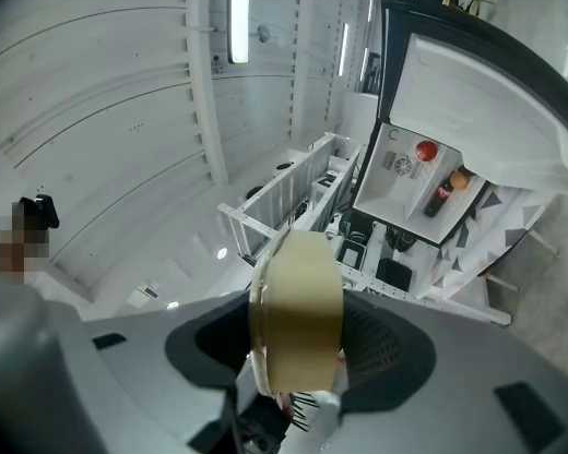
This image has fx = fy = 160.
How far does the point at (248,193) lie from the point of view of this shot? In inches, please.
68.5 inches.
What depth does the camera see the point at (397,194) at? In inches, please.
27.8 inches.
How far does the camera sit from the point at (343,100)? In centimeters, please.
409.9 centimeters.
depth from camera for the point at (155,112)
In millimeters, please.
1021 millimeters.
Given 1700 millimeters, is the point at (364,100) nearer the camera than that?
No.
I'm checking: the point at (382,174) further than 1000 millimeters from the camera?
No.
